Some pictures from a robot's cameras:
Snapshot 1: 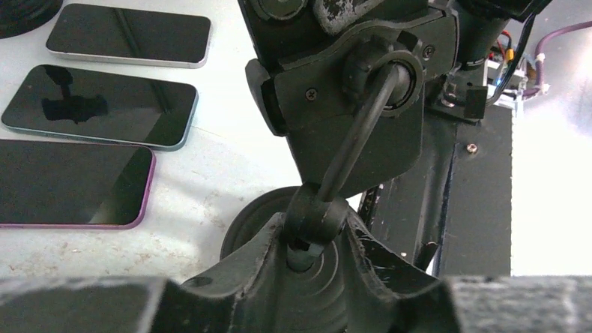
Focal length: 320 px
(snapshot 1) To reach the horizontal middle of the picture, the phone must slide right.
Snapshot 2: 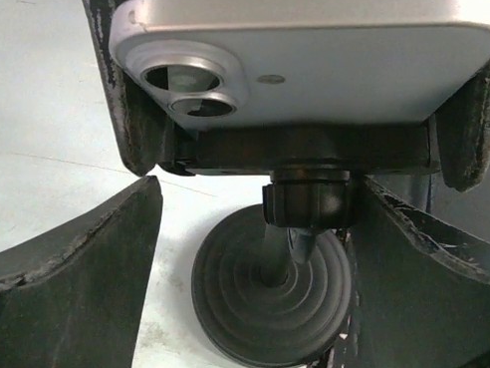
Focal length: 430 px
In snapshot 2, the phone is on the right.
